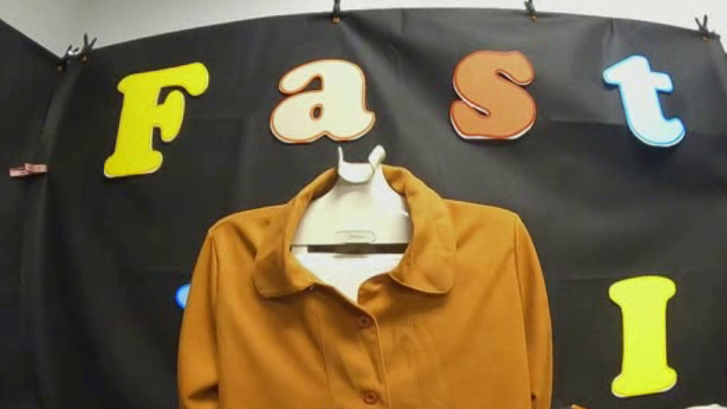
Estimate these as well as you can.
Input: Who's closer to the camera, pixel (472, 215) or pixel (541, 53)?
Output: pixel (472, 215)
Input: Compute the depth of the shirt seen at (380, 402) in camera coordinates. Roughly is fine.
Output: 44 cm
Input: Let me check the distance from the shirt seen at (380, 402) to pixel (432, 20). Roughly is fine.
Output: 104 cm
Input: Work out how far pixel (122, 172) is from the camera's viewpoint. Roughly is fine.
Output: 102 cm
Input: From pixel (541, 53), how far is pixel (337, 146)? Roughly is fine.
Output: 59 cm
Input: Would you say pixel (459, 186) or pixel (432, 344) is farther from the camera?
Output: pixel (459, 186)
